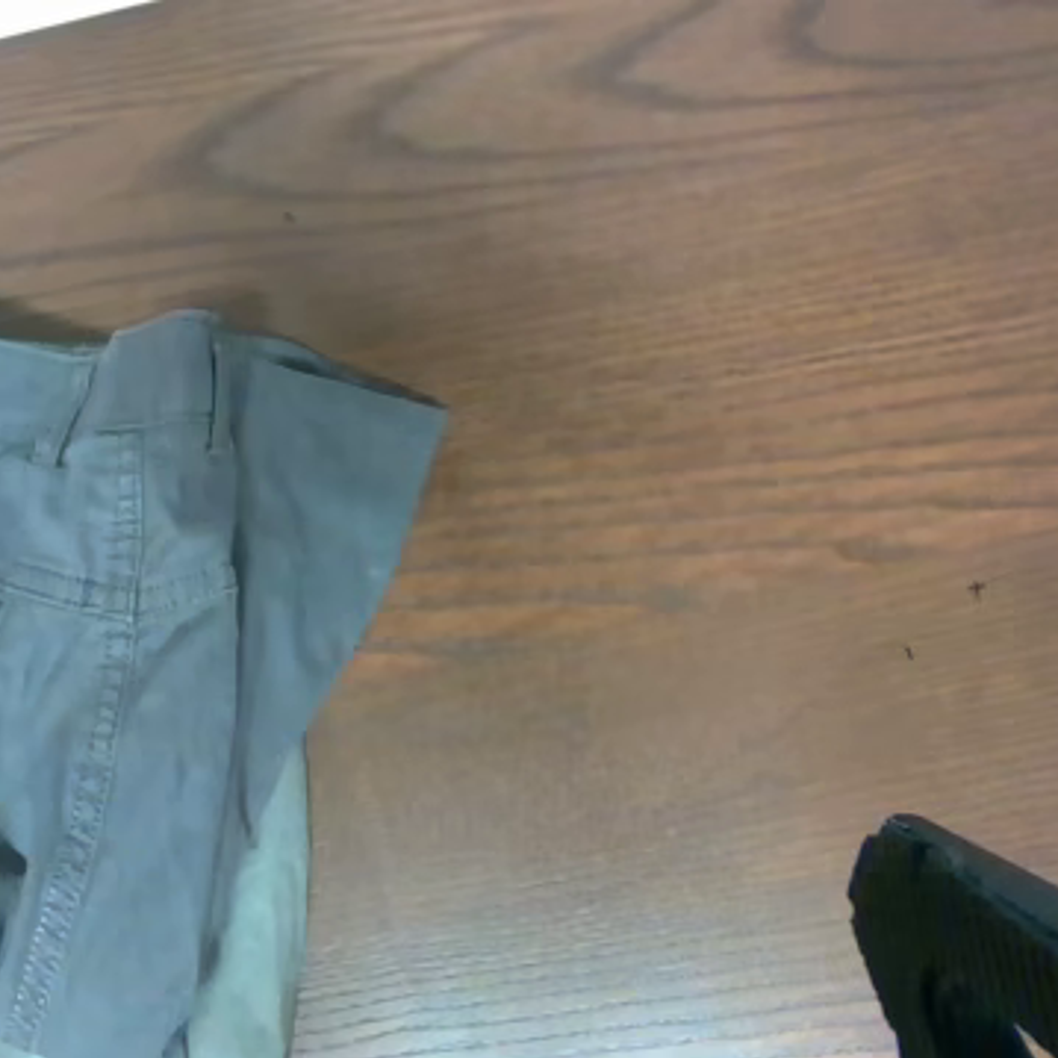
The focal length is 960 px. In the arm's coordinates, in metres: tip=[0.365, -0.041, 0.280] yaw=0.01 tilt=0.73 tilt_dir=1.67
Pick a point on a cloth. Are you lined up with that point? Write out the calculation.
Cloth: at (260, 982)
Where the gripper would land if lowered straight down: (456, 816)
Error right in the picture ≈ -0.072 m
Error up in the picture ≈ -0.060 m
Picture right, in the arm's axes = (cos(yaw), sin(yaw)) = (cos(0.01), sin(0.01)) = (1.000, 0.010)
Picture up, in the arm's axes = (-sin(yaw), cos(yaw)) = (-0.010, 1.000)
Move = error right × picture right + error up × picture up = -0.072 × (1.000, 0.010) + (-0.060) × (-0.010, 1.000) = (-0.071, -0.061) m
Target = tip + move = (0.365, -0.041) + (-0.071, -0.061) = (0.294, -0.102) m
Distance to move = √((-0.071)² + (-0.061)²) = 0.094 m
Lined up (within 0.02 m)? 0.094 ≥ 0.02, so no
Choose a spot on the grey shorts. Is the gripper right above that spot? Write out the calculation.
Grey shorts: at (4, 561)
Where the gripper would land if lowered straight down: (456, 816)
Error right in the picture ≈ -0.152 m
Error up in the picture ≈ 0.083 m
Picture right, in the arm's axes = (cos(yaw), sin(yaw)) = (cos(0.01), sin(0.01)) = (1.000, 0.010)
Picture up, in the arm's axes = (-sin(yaw), cos(yaw)) = (-0.010, 1.000)
Move = error right × picture right + error up × picture up = -0.152 × (1.000, 0.010) + 0.083 × (-0.010, 1.000) = (-0.153, 0.081) m
Target = tip + move = (0.365, -0.041) + (-0.153, 0.081) = (0.212, 0.040) m
Distance to move = √((-0.153)² + 0.081²) = 0.173 m
Lined up (within 0.02 m)? 0.173 ≥ 0.02, so no
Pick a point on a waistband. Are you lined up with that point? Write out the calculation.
Waistband: at (19, 393)
Where the gripper would land if lowered straight down: (456, 816)
Error right in the picture ≈ -0.162 m
Error up in the picture ≈ 0.152 m
Picture right, in the arm's axes = (cos(yaw), sin(yaw)) = (cos(0.01), sin(0.01)) = (1.000, 0.010)
Picture up, in the arm's axes = (-sin(yaw), cos(yaw)) = (-0.010, 1.000)
Move = error right × picture right + error up × picture up = -0.162 × (1.000, 0.010) + 0.152 × (-0.010, 1.000) = (-0.164, 0.150) m
Target = tip + move = (0.365, -0.041) + (-0.164, 0.150) = (0.201, 0.109) m
Distance to move = √((-0.164)² + 0.150²) = 0.222 m
Lined up (within 0.02 m)? 0.222 ≥ 0.02, so no
